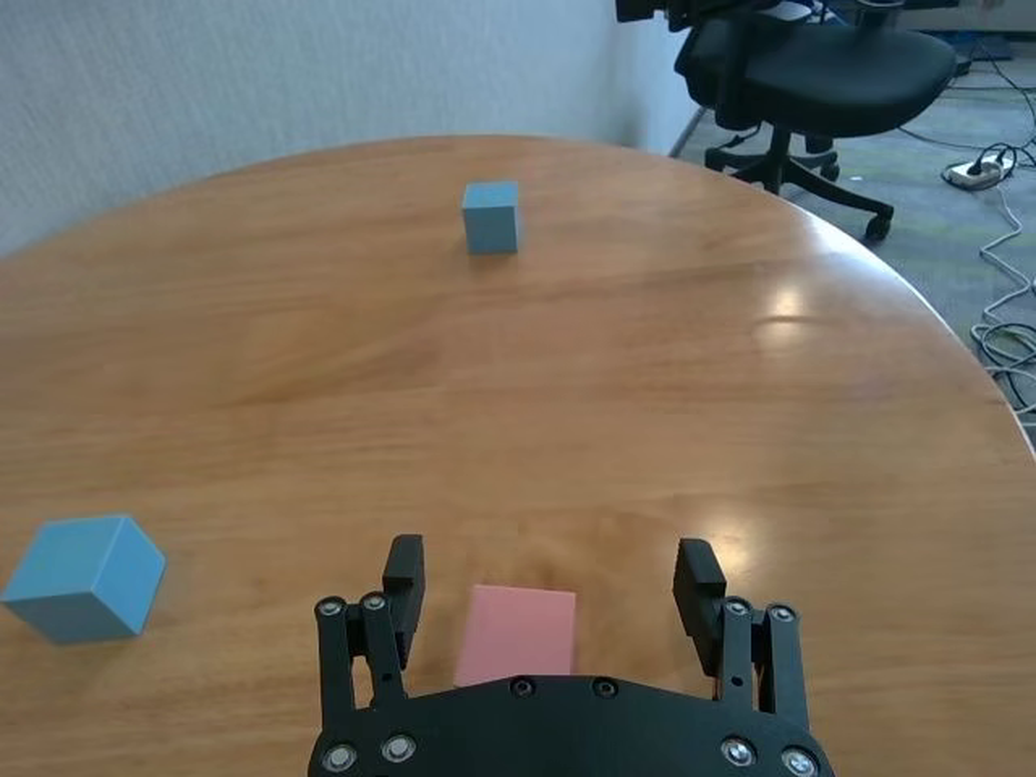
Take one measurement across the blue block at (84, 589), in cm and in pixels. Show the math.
Actual size ≈ 4.8 cm
Endpoints: (54, 642), (128, 514)
Size in pixels = sqrt((128 - 54)^2 + (642 - 514)^2) = 148 px
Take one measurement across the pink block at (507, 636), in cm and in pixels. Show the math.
Actual size ≈ 2.9 cm
Endpoints: (464, 635), (573, 638)
Size in pixels = sqrt((573 - 464)^2 + (638 - 635)^2) = 109 px
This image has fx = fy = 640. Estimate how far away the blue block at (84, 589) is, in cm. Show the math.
Distance = focal length * actual size / size in pixels = 640 * 4.8 / 148 = 20.8 cm
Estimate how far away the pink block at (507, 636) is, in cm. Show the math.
Distance = focal length * actual size / size in pixels = 640 * 2.9 / 109 = 17.0 cm
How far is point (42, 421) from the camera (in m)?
0.303
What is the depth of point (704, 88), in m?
1.548
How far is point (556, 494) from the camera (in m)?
0.245
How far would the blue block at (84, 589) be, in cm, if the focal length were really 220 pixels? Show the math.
Distance = focal length * actual size / size in pixels = 220 * 4.8 / 148 = 7.1 cm
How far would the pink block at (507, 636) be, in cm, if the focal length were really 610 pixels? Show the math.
Distance = focal length * actual size / size in pixels = 610 * 2.9 / 109 = 16.2 cm
